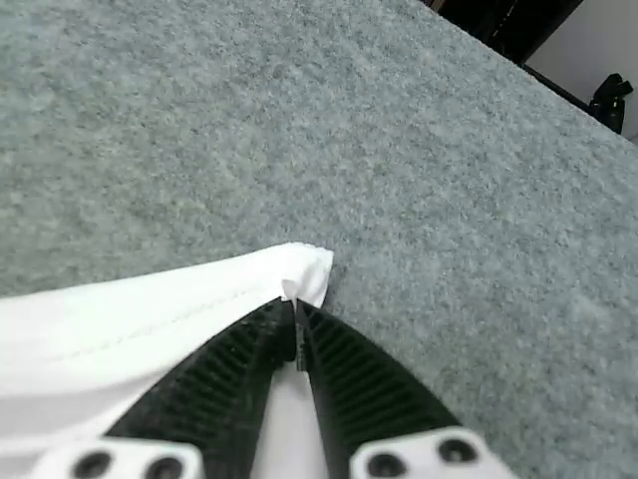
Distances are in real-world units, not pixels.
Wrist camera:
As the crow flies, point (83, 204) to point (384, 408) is 100 millimetres.
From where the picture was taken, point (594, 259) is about 176 millimetres away.
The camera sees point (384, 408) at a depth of 87 millimetres.
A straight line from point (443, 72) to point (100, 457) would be 183 millimetres long.
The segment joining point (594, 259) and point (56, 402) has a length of 184 millimetres.
